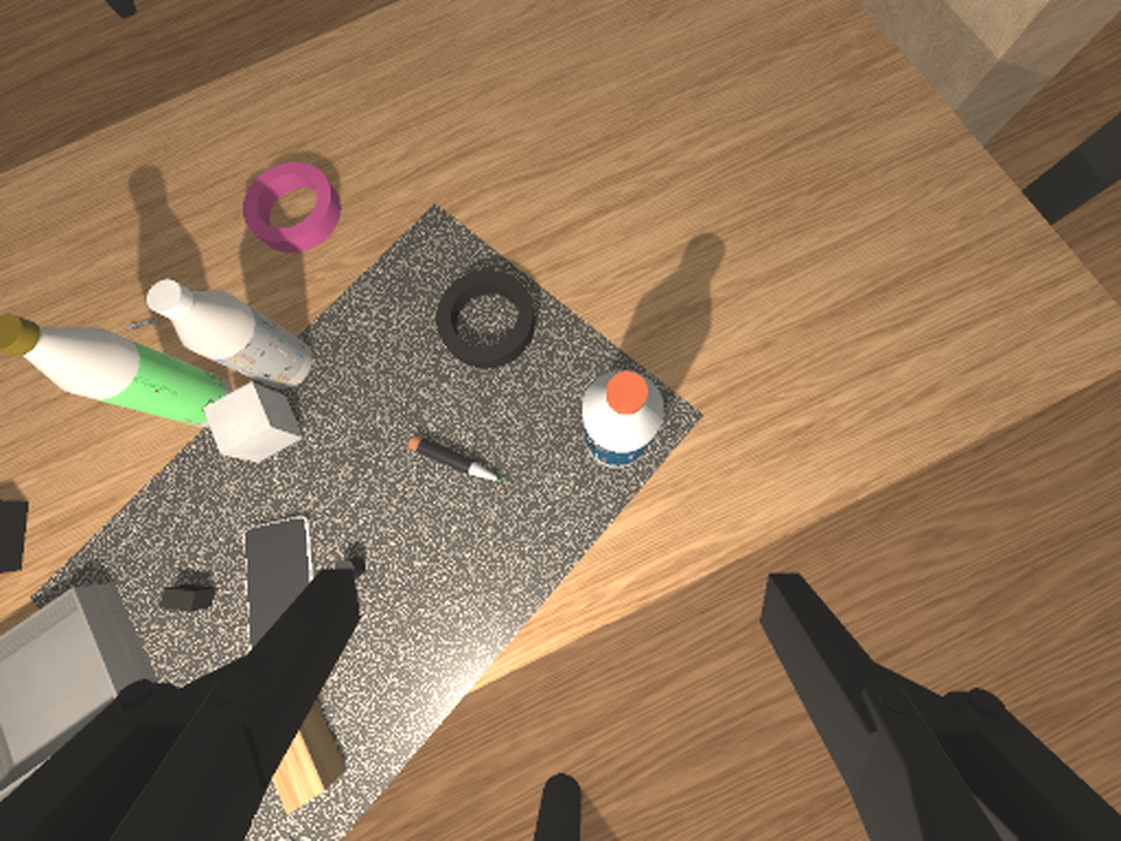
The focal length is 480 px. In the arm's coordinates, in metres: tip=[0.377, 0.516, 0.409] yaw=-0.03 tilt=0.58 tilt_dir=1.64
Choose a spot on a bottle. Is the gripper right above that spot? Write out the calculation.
Bottle: at (616, 423)
Where the gripper would land: (585, 546)
Error right in the image ≈ 0.027 m
Error up in the image ≈ 0.098 m
Image right, in the arm's axes = (cos(yaw), sin(yaw)) = (cos(-0.03), sin(-0.03)) = (1.000, -0.030)
Image up, in the arm's axes = (-sin(yaw), cos(yaw)) = (0.030, 1.000)
Move = error right · image right + error up · image up = 0.027 · (1.000, -0.030) + 0.098 · (0.030, 1.000) = (0.030, 0.097) m
Target = tip + move = (0.377, 0.516) + (0.030, 0.097) = (0.407, 0.613) m
Distance to move = √(0.030² + 0.097²) = 0.102 m
Lined up (within 0.02 m)? 0.102 ≥ 0.02, so no
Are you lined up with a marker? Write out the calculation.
Marker: at (449, 458)
Where the gripper would land: (585, 546)
Error right in the image ≈ -0.143 m
Error up in the image ≈ 0.090 m
Image right, in the arm's axes = (cos(yaw), sin(yaw)) = (cos(-0.03), sin(-0.03)) = (1.000, -0.030)
Image up, in the arm's axes = (-sin(yaw), cos(yaw)) = (0.030, 1.000)
Move = error right · image right + error up · image up = -0.143 · (1.000, -0.030) + 0.090 · (0.030, 1.000) = (-0.140, 0.094) m
Target = tip + move = (0.377, 0.516) + (-0.140, 0.094) = (0.237, 0.610) m
Distance to move = √((-0.140)² + 0.094²) = 0.169 m
Lined up (within 0.02 m)? 0.169 ≥ 0.02, so no
